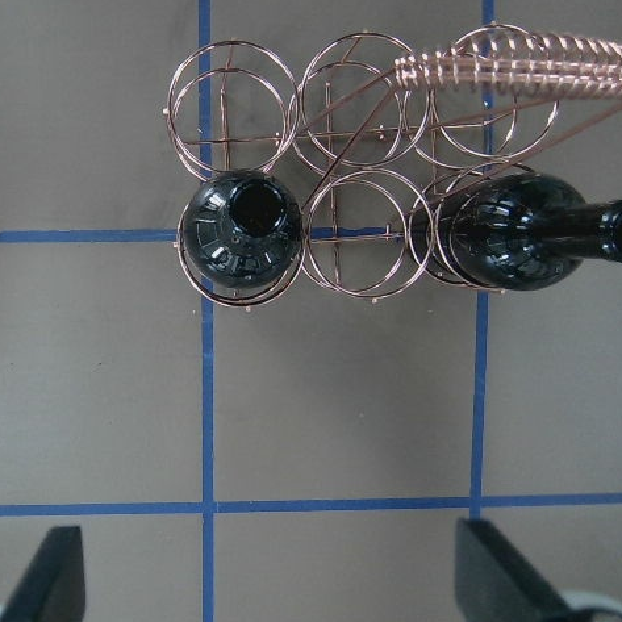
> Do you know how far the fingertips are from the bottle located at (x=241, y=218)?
14.2 cm.
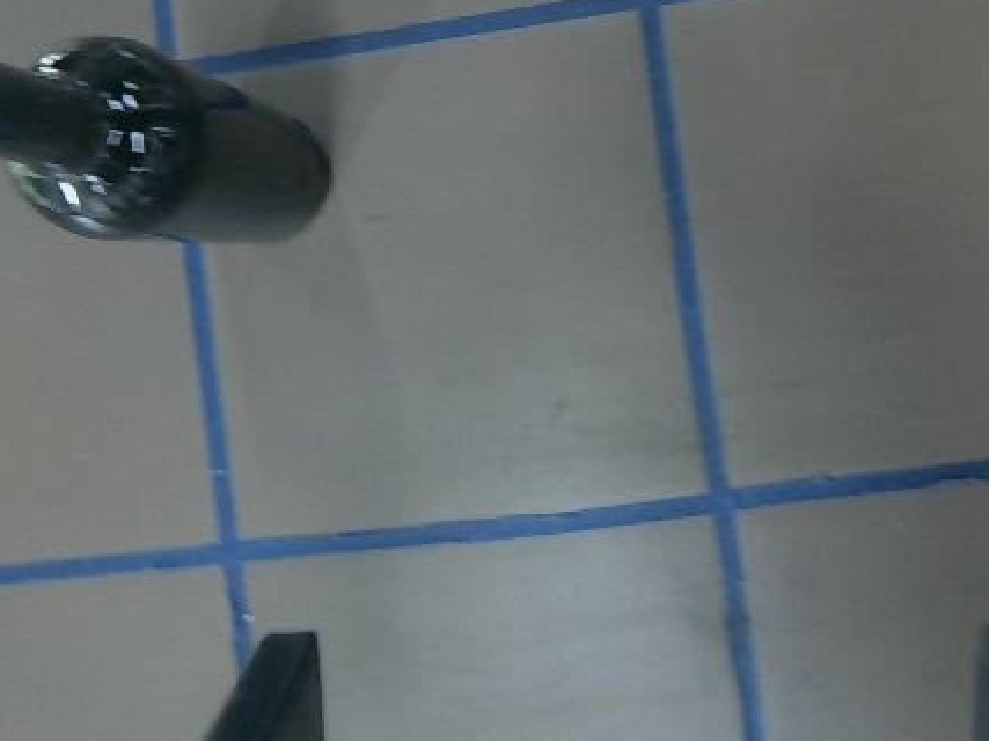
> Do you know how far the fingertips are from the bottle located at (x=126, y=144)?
25.9 cm.
